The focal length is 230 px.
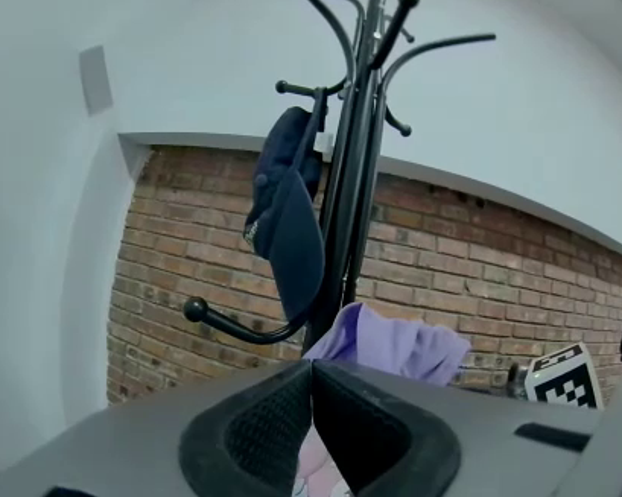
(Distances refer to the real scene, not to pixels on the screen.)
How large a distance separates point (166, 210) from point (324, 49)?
0.744 meters

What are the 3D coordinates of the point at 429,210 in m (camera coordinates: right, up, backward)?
(0.372, 0.120, -0.672)

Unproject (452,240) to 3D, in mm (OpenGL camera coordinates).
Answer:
(444, 25, -659)

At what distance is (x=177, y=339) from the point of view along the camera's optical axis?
2.123 ft

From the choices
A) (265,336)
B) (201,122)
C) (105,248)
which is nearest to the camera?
(265,336)

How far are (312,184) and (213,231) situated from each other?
0.529m

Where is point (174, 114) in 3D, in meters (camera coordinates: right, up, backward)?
(-0.417, 0.413, -0.582)

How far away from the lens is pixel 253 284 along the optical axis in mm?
664

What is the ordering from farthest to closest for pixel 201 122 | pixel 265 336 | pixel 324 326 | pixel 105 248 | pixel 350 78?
1. pixel 105 248
2. pixel 201 122
3. pixel 350 78
4. pixel 324 326
5. pixel 265 336

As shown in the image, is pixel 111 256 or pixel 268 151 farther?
pixel 111 256

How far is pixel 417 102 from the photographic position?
567 mm

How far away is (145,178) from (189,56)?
1.537ft

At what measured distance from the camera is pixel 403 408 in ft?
0.198

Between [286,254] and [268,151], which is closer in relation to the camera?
[286,254]

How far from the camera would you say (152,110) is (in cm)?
58.6

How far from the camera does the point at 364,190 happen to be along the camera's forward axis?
24.8cm

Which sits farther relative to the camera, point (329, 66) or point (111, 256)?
point (111, 256)

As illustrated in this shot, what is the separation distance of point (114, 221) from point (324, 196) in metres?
0.819

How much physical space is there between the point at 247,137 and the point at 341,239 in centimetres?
49.4

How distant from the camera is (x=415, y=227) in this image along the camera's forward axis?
0.668 meters

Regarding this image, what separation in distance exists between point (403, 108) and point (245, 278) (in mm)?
674

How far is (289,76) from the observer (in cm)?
58.1

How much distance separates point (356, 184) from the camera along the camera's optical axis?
247mm
